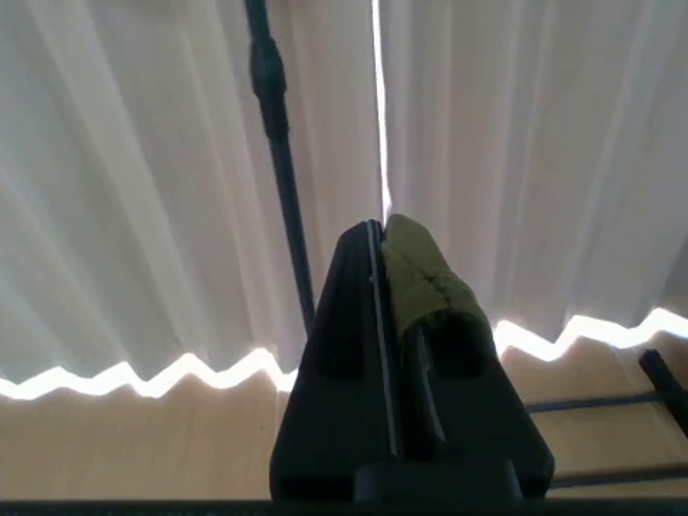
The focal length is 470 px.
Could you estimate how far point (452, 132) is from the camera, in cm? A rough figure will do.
78

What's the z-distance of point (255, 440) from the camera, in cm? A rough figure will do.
102

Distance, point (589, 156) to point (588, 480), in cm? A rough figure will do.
61

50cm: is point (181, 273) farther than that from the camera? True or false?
True

